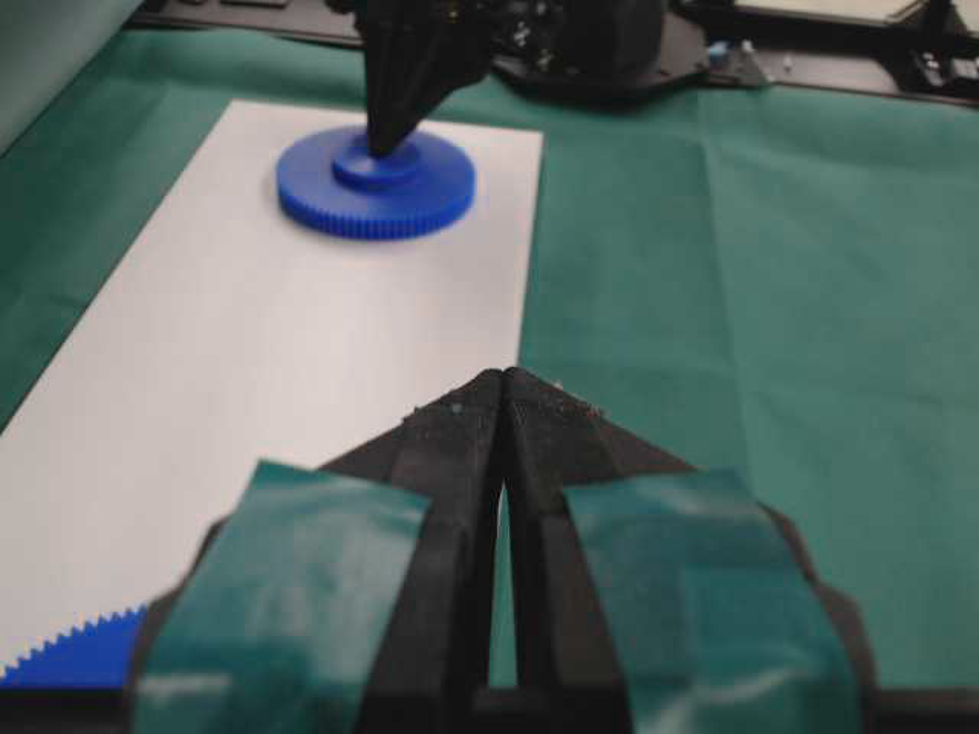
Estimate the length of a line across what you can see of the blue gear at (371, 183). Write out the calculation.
Real size ≈ 11.9 cm
Edges: (279, 183), (474, 183)
Apparent size = 474 − 279 = 195 px
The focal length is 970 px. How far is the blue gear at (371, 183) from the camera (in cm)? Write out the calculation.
Distance from the camera = focal length × real size ÷ apparent size = 970 × 11.9 ÷ 195 = 59.2 cm
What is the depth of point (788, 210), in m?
0.640
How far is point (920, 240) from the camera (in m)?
0.621
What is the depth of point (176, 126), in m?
0.674
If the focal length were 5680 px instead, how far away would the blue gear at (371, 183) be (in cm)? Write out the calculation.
Distance from the camera = focal length × real size ÷ apparent size = 5680 × 11.9 ÷ 195 = 346.6 cm
